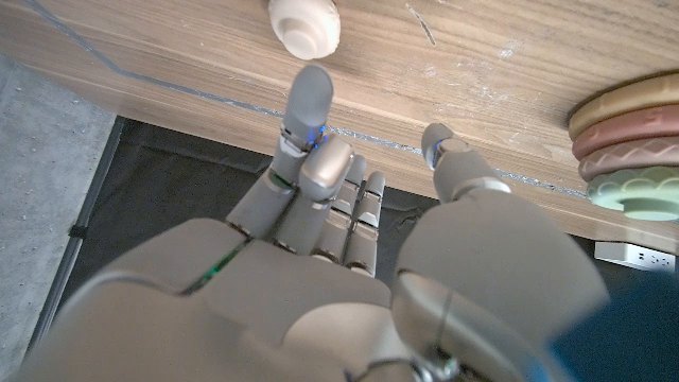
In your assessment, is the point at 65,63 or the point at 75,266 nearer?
the point at 65,63

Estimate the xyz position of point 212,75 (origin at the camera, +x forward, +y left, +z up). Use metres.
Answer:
(0.283, 0.156, 0.136)

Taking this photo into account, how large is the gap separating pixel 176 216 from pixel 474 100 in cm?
61.9

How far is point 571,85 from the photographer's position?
0.176 meters

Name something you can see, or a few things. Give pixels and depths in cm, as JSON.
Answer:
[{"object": "wooden table", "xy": [509, 64], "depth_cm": 17.1}]

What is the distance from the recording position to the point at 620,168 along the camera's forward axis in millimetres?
165

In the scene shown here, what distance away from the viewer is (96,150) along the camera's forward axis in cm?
54.9

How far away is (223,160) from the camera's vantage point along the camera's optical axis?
0.568 metres

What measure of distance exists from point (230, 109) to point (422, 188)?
0.410 metres

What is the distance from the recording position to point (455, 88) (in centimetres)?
20.7

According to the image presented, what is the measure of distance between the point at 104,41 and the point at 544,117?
465 mm

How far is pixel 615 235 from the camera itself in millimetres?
553

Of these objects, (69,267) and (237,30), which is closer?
(237,30)

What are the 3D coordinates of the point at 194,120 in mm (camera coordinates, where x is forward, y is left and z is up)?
(453, 284, 139)

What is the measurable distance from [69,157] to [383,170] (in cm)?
66.0

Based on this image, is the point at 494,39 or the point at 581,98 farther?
the point at 581,98

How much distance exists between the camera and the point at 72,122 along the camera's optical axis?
1.613 ft

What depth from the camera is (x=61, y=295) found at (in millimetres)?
522
